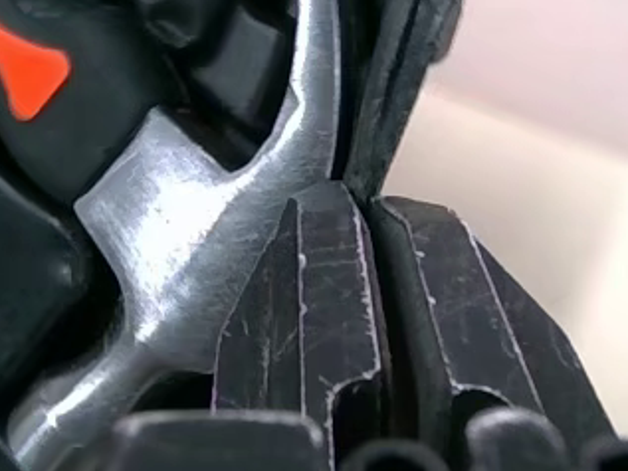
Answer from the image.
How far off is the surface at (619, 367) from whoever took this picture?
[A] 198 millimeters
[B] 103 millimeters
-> A
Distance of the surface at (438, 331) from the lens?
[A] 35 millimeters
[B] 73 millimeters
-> B
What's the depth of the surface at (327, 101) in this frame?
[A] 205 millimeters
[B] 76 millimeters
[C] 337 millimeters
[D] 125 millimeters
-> D
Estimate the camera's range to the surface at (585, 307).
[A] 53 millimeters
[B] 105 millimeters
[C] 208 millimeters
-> C
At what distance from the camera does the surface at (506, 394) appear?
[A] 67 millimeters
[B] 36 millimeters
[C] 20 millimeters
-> A
